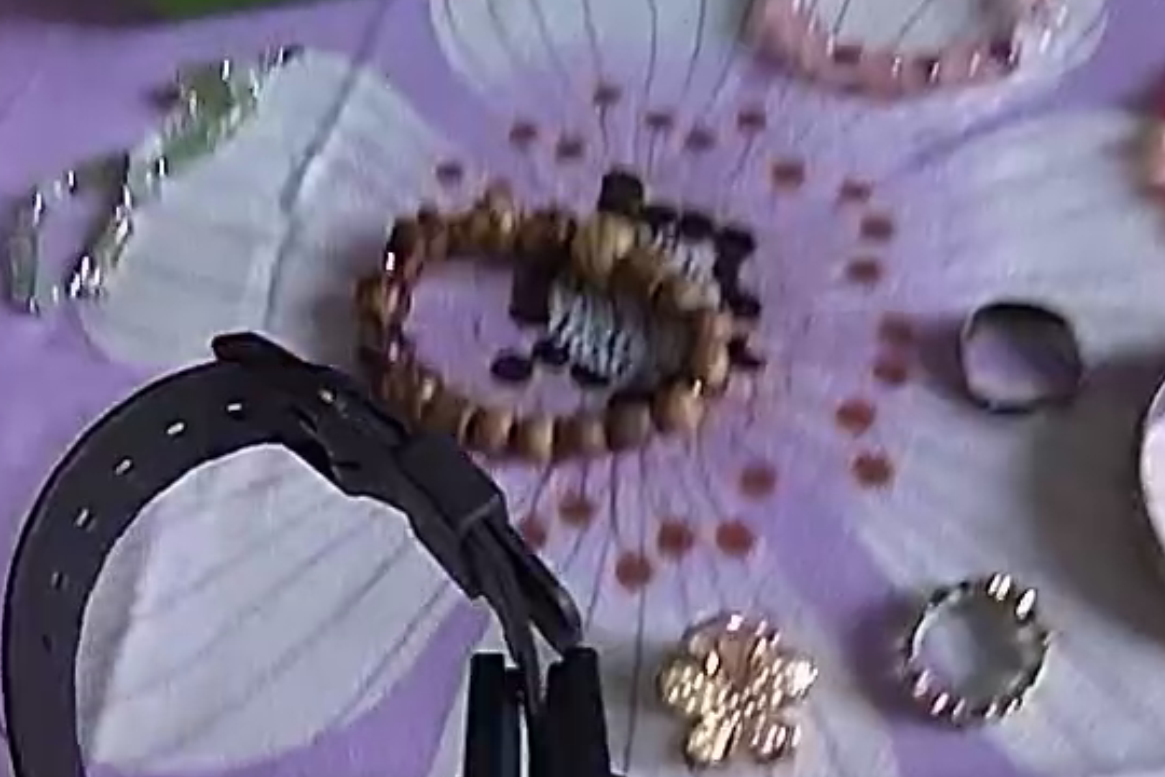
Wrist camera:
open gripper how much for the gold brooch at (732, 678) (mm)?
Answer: 19 millimetres.
